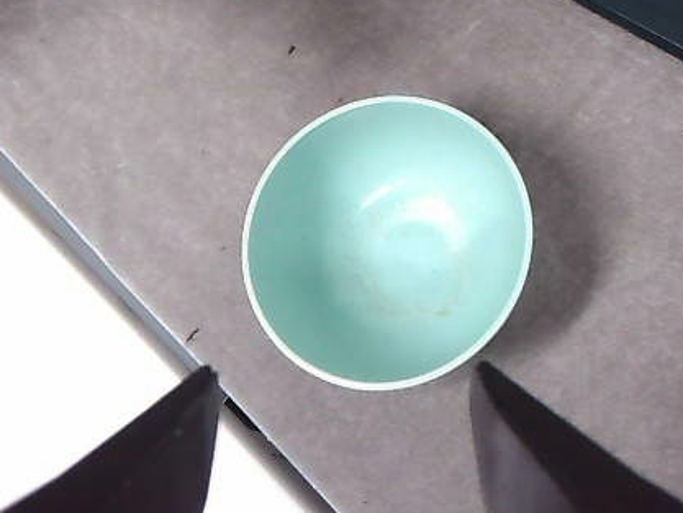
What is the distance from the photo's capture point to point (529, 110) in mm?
344

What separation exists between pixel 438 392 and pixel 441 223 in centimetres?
7.7

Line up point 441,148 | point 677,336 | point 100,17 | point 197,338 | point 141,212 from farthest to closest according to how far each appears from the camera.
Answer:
point 100,17 → point 141,212 → point 197,338 → point 441,148 → point 677,336

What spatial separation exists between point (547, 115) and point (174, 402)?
275 millimetres

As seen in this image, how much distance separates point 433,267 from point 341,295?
4.5 cm

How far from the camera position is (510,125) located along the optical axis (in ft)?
1.134

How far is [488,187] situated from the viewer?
326 mm

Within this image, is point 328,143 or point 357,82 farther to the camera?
point 357,82

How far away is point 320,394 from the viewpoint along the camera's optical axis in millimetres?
349

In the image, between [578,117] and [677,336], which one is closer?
[677,336]

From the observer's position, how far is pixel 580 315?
0.318m

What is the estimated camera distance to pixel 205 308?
0.377 m

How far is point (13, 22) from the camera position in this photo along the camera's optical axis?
46.2cm

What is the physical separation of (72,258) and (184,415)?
33.4 cm

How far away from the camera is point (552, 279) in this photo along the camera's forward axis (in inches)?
12.80

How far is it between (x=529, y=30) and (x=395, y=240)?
4.74 inches

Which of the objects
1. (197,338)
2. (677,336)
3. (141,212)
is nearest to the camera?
(677,336)

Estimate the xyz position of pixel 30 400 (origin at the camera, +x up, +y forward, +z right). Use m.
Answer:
(-0.076, 0.395, -0.164)

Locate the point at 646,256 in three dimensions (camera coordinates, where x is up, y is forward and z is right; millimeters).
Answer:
(0, 313, 128)

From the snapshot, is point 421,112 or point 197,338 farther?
point 197,338

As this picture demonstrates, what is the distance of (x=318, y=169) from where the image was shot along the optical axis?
334 millimetres

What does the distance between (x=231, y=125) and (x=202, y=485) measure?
30.3cm

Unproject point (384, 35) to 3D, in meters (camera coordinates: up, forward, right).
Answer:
(0.115, 0.376, 0.022)
